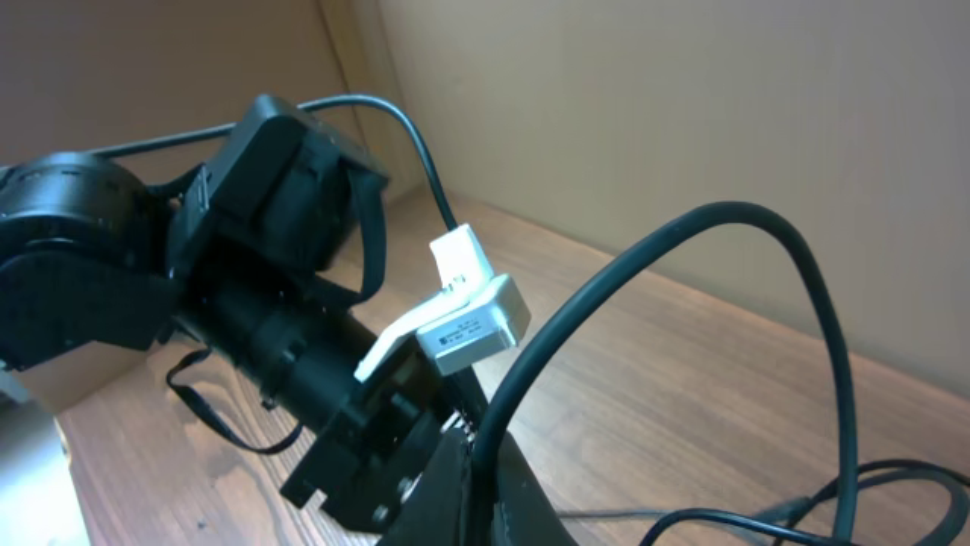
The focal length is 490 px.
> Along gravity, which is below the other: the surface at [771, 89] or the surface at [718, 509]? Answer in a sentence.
It's the surface at [718, 509].
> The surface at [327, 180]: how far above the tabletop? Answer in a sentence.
Its height is 45.0 centimeters.
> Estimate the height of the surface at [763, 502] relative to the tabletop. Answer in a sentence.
Its height is 0.0 centimeters.
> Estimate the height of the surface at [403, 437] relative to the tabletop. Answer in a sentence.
Its height is 36.6 centimeters.
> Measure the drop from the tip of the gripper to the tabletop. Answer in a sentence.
The tips are 46.3 centimeters up.
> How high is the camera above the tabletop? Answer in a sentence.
The camera is at 55.0 centimeters.
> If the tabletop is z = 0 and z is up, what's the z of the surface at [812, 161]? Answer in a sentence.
Its height is 23.7 centimeters.
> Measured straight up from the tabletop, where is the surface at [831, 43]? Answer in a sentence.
It's 35.8 centimeters up.
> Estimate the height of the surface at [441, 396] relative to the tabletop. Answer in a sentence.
It's 35.0 centimeters up.
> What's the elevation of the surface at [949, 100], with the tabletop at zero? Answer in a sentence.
It's 31.7 centimeters up.
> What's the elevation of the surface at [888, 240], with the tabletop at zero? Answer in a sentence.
Its height is 16.5 centimeters.
